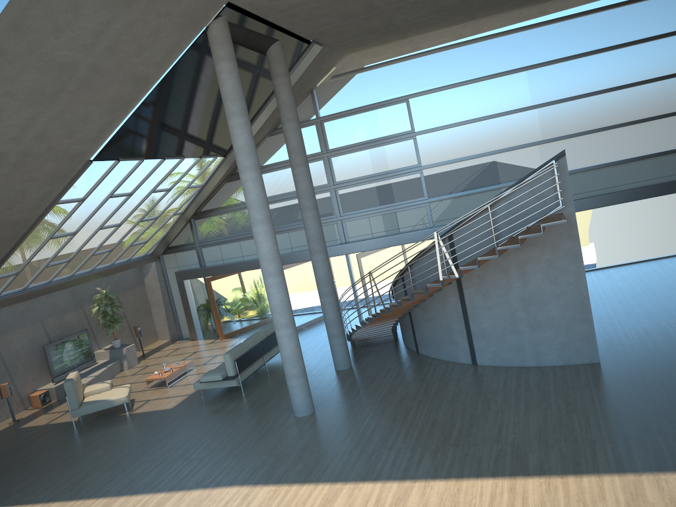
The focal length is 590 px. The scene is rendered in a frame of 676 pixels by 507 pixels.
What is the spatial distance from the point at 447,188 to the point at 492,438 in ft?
27.6

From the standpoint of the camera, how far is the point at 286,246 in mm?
16917

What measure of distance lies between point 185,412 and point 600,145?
38.2 ft

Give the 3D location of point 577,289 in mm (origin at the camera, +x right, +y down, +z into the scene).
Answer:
(4026, 604, 9823)

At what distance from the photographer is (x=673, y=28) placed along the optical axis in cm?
1397

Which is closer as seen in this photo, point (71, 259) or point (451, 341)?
point (451, 341)

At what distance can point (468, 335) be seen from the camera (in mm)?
11030

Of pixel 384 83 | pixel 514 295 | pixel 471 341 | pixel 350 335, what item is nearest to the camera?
pixel 514 295

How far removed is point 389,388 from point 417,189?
6.38 meters

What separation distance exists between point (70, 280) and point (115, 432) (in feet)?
17.2

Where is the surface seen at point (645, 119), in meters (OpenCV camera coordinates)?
(7.50, -3.27, 14.26)

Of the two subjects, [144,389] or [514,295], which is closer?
[514,295]

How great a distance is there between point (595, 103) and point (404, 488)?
36.8 feet

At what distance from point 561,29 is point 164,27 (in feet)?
32.8

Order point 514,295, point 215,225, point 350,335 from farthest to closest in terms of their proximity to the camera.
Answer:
point 215,225 → point 350,335 → point 514,295

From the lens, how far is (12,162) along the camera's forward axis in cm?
921

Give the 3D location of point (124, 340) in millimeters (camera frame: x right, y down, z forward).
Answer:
(-6730, 2736, 18449)

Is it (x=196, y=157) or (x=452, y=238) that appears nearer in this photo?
(x=452, y=238)

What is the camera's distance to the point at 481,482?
7.03 m

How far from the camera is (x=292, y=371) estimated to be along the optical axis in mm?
10256

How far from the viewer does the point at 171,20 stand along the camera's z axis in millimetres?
8879

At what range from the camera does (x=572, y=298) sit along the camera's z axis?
9.87 metres

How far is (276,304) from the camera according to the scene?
10.1 m
